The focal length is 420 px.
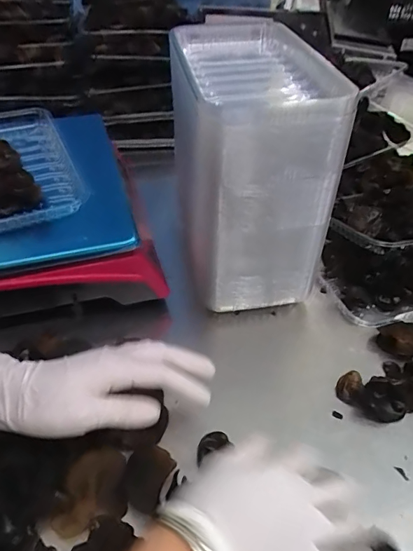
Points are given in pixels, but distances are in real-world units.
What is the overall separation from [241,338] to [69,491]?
0.225 meters

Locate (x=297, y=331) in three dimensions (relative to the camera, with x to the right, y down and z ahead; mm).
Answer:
(103, 64, 475)

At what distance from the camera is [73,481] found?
0.326m

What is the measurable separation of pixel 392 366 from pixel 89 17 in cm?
100.3

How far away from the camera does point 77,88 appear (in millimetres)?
800

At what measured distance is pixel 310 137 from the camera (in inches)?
13.31

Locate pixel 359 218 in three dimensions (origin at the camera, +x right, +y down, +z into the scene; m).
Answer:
(0.179, -0.067, 0.491)

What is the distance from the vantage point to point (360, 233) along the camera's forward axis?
46.8 centimetres

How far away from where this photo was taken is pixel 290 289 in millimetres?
451

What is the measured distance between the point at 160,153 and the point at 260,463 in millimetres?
589

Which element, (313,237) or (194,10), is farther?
(194,10)

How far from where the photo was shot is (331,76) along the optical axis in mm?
373

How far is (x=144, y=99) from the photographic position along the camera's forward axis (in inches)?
29.68

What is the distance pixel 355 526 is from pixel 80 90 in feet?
2.645

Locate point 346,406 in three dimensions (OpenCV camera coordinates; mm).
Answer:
(133, 124, 399)

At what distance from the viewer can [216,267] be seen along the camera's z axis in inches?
16.77

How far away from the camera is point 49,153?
1.666ft

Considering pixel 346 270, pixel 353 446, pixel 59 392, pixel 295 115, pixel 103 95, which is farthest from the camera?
pixel 103 95

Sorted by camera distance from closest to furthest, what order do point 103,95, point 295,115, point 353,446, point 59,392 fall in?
1. point 59,392
2. point 295,115
3. point 353,446
4. point 103,95

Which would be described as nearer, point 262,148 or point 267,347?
point 262,148

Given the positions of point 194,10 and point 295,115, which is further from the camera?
point 194,10

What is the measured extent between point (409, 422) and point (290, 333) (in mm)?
145

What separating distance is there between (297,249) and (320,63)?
0.180 metres
